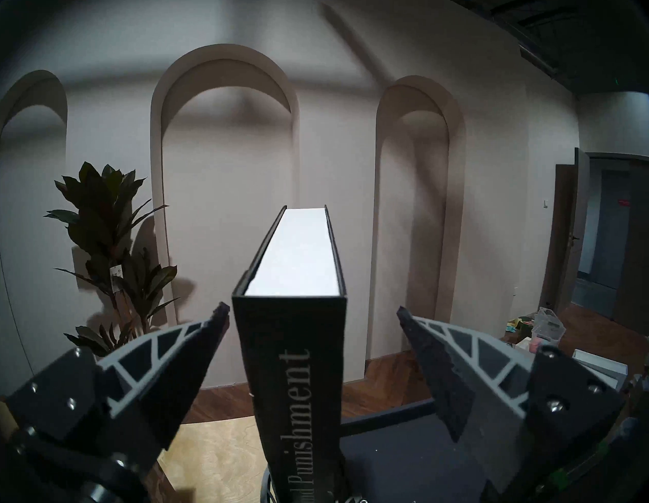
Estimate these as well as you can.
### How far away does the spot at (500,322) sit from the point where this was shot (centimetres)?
Approximately 228.8 cm.

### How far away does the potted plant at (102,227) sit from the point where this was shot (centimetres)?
Approximately 93.9 cm.

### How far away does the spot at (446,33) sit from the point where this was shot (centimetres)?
Approximately 154.1 cm.

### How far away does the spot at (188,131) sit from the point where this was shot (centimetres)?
Approximately 135.3 cm.

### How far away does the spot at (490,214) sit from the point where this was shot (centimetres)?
Approximately 196.3 cm.

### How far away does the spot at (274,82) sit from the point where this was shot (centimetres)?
Approximately 144.4 cm.

